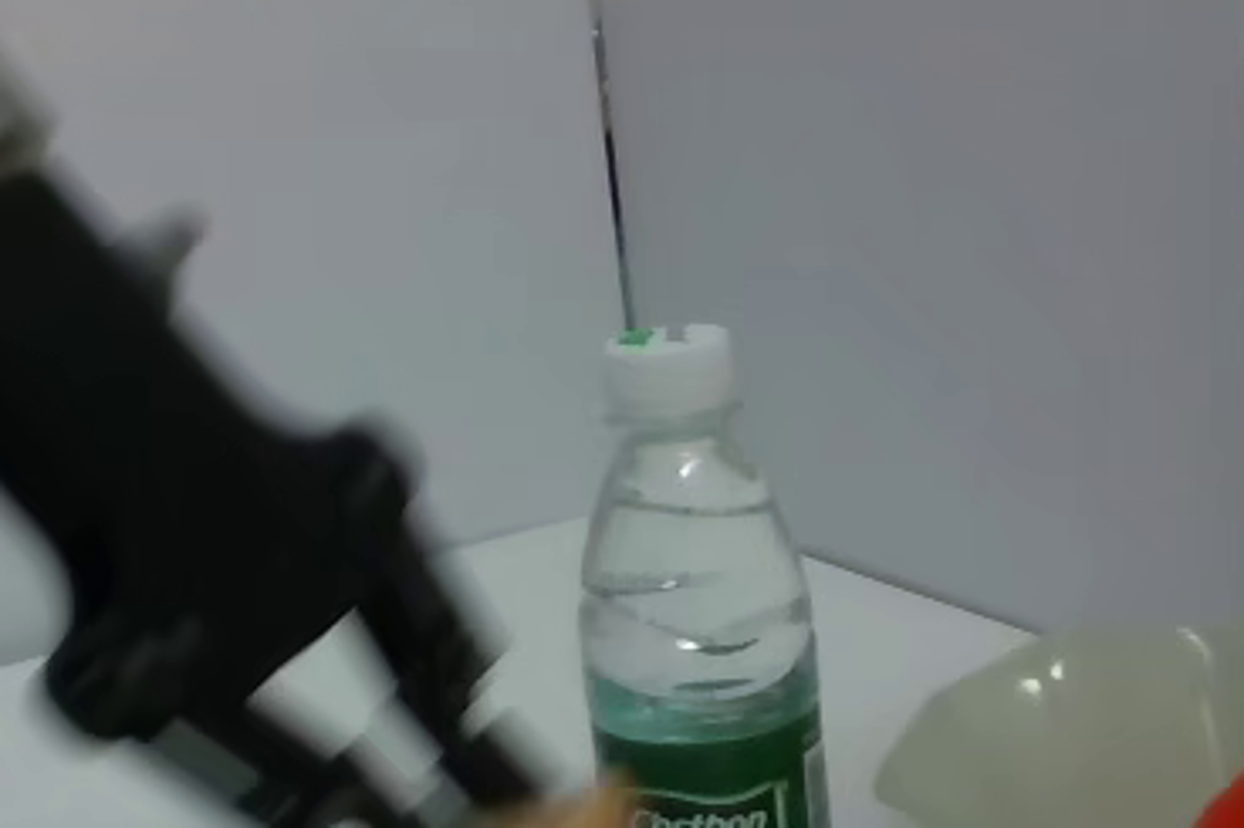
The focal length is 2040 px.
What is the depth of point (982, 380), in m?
0.768
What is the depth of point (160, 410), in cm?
36.6
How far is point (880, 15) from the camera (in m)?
0.768
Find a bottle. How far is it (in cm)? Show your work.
Pixel: (704, 731)
Opposite edges: (587, 686), (816, 666)
Size in the image = √((816 − 587)² + (686 − 666)²) = 230 px
Physical size ≈ 5.8 cm
Distance from the camera = focal length × physical size ÷ size in the image = 2040 × 5.8 ÷ 230 = 51.4 cm
